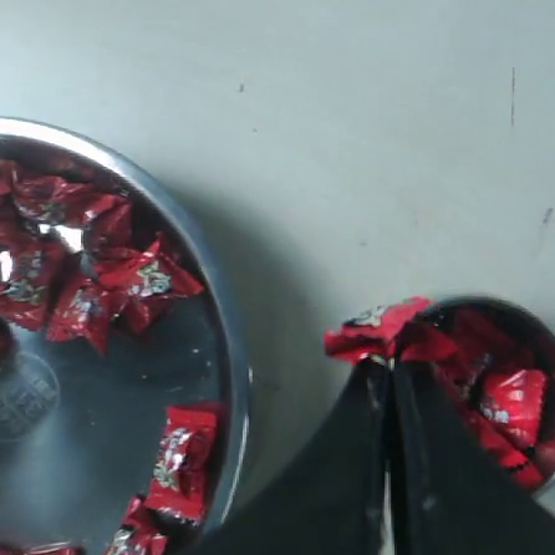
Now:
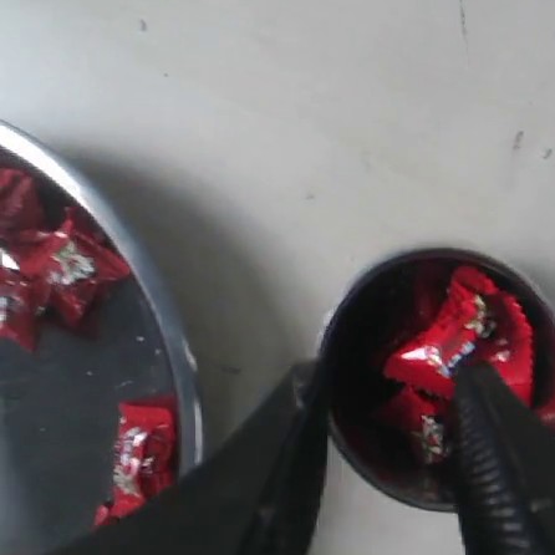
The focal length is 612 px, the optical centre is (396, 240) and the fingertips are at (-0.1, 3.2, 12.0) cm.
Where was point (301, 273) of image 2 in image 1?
[346, 307]
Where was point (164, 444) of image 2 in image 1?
[205, 445]
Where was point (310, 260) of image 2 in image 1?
[355, 297]
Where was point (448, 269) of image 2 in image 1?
[481, 315]
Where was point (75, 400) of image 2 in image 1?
[127, 399]
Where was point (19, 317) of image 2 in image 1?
[96, 320]
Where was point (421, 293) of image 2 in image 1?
[457, 332]
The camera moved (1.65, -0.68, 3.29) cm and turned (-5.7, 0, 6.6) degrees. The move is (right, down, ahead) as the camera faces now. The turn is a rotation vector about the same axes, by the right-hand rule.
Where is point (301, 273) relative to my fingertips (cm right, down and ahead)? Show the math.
In image 1: (346, 307)
Lens distortion: small
Corrected for the turn = (346, 307) rotated by (5.7, 0, -6.6) degrees = (351, 251)
Shift in x = 351 − 301 = 50 px
Pixels from centre = 351 − 396 = -45 px
Depth = (focal length × move right − pixels from centre × move ahead) ÷ shift = (612 × 1.65 − (-45) × 3.29) ÷ 50 = (1009.8 − (-148.05)) ÷ 50 = 1157.85 ÷ 50 = 23.2 cm
Right of the camera = (x − centre x) × depth ÷ focal length = (301 − 396) × 23.2 ÷ 612 = -3.6 cm
Down from the camera = (y − centre y) × depth ÷ focal length = (273 − 240) × 23.2 ÷ 612 = 1.3 cm
Offset = (right, down, depth) − fingertips = (-3.6, 1.3, 23.2) − (-0.1, 3.2, 12.0) = (-3.5, -1.9, 11.2) cm
Would closing now pinch that exact spot? no
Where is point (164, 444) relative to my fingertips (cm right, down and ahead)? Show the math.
In image 1: (205, 445)
Lens distortion: small
Corrected for the turn = (205, 445) rotated by (5.7, 0, -6.6) degrees = (231, 399)
Shift in x = 231 − 164 = 67 px
Pixels from centre = 231 − 396 = -165 px
Depth = (focal length × move right − pixels from centre × move ahead) ÷ shift = (612 × 1.65 − (-165) × 3.29) ÷ 67 = (1009.8 − (-542.85)) ÷ 67 = 1552.65 ÷ 67 = 23.2 cm
Right of the camera ≈ -8.6 cm
Down from the camera ≈ 7.6 cm
Offset = (right, down, depth) − fingertips = (-8.6, 7.6, 23.2) − (-0.1, 3.2, 12.0) = (-8.5, 4.4, 11.2) cm
Would closing now pinch that exact spot? no
